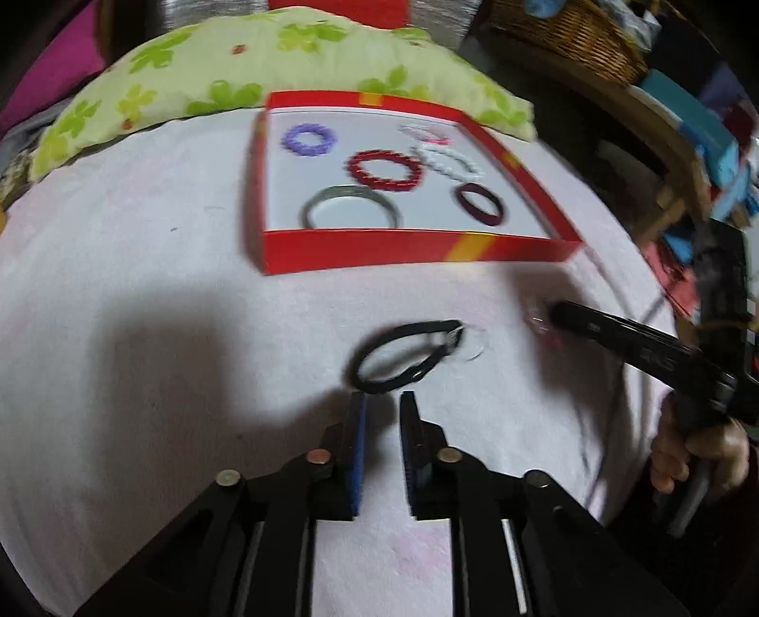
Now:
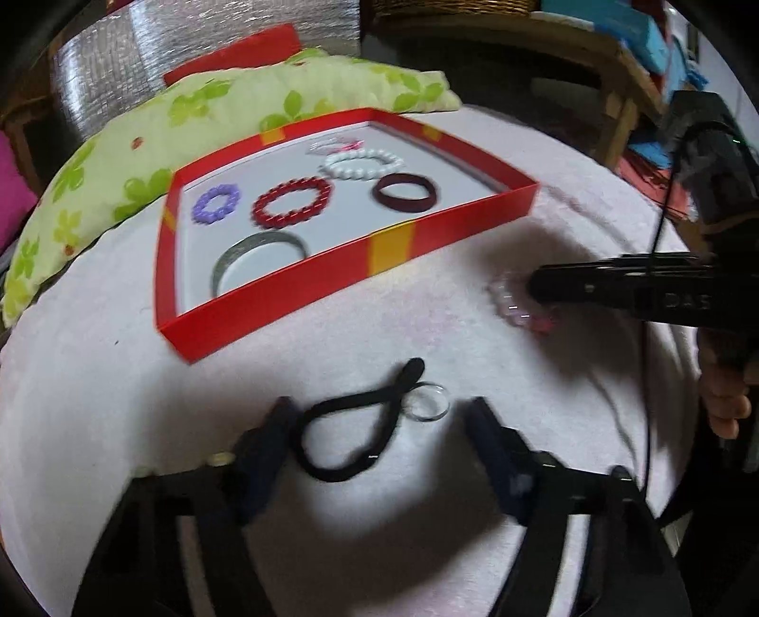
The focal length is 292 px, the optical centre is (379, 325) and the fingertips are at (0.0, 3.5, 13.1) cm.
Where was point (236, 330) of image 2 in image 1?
[322, 261]
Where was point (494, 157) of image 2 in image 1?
[555, 204]
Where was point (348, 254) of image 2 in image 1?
[435, 238]
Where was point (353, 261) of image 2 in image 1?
[435, 246]
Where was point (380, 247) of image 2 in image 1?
[458, 244]
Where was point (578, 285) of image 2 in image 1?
[584, 321]
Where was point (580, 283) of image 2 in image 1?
[587, 320]
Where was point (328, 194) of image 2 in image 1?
[419, 177]
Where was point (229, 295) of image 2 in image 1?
[330, 231]
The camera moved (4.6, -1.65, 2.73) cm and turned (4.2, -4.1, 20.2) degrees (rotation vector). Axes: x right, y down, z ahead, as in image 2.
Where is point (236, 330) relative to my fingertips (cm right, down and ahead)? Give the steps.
Match in image 1: (322, 261)
Lens distortion: too large to triangulate
Estimated depth ≈ 13.6 cm
Right of the camera ≈ -7.3 cm
Down from the camera ≈ 0.2 cm
From the fingertips = (right, down, depth) - fingertips = (-7.3, 0.2, 13.6) - (0.0, 3.5, 13.1) = (-7.3, -3.3, 0.5) cm
Would closing now pinch that exact spot? no
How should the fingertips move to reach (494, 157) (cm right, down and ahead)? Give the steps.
Match in image 1: (555, 204)
Lens distortion: too large to triangulate
Estimated depth ≈ 20.6 cm
Right of the camera ≈ 9.9 cm
Down from the camera ≈ -14.5 cm
From the fingertips = (right, down, depth) - fingertips = (9.9, -14.5, 20.6) - (0.0, 3.5, 13.1) = (9.9, -18.0, 7.5) cm
Would closing now pinch that exact spot? no
